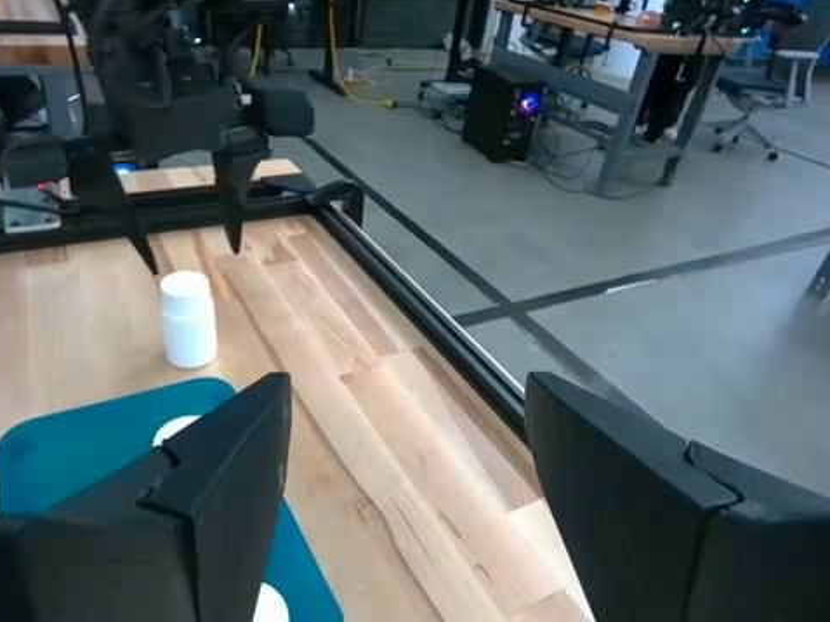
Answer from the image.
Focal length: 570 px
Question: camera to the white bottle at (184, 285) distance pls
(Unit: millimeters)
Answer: Close to 426 mm.

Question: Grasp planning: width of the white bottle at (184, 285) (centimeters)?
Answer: I'd put it at 3.7 cm.

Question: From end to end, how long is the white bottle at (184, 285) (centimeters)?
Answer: About 7.6 cm, I think.

